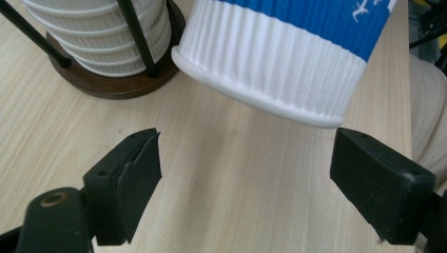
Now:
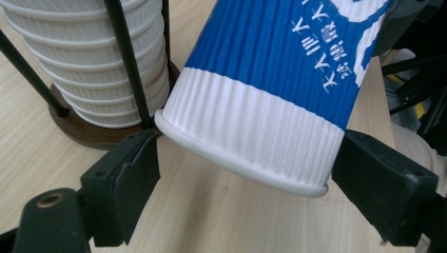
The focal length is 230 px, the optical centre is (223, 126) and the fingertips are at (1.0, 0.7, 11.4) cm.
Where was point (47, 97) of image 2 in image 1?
[46, 47]
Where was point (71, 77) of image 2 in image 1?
[65, 25]
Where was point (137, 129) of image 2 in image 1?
[143, 76]
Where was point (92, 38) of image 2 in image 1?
out of view
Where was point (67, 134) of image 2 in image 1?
[75, 85]
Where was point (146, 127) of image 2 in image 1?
[151, 74]
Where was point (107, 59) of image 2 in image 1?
[99, 2]
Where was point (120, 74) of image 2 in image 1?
[117, 18]
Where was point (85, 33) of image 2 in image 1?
out of view
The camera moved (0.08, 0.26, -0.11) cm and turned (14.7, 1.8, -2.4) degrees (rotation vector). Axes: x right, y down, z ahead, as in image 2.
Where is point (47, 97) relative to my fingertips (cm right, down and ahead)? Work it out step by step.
Match in image 1: (46, 47)
Lens distortion: small
Without the rotation = (46, 47) rotated by (-14.7, -1.8, 2.4) degrees = (47, 101)
Disparity in y = 101 − 97 = 4 px, too small to triangulate
Depth by eye ≈ 15.4 cm
Right of the camera = (x − centre x) × depth ÷ focal length = (47 − 223) × 15.4 ÷ 230 = -11.8 cm
Down from the camera = (y − centre y) × depth ÷ focal length = (97 − 126) × 15.4 ÷ 230 = -1.9 cm
Offset = (right, down, depth) − fingertips = (-11.8, -1.9, 15.4) − (1.0, 0.7, 11.4) = (-12.8, -2.6, 4.0) cm
Would closing now pinch that exact spot? no
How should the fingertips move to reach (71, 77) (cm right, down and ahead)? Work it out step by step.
Match in image 1: (65, 25)
Lens distortion: small
Without the rotation = (65, 25) rotated by (-14.7, -1.8, 2.4) degrees = (70, 82)
Disparity in y = 82 − 77 = 5 px, too small to triangulate
Depth by eye ≈ 12.9 cm
Right of the camera ≈ -8.7 cm
Down from the camera ≈ -2.8 cm
Offset = (right, down, depth) − fingertips = (-8.7, -2.8, 12.9) − (1.0, 0.7, 11.4) = (-9.7, -3.5, 1.5) cm
Would closing now pinch that exact spot? no
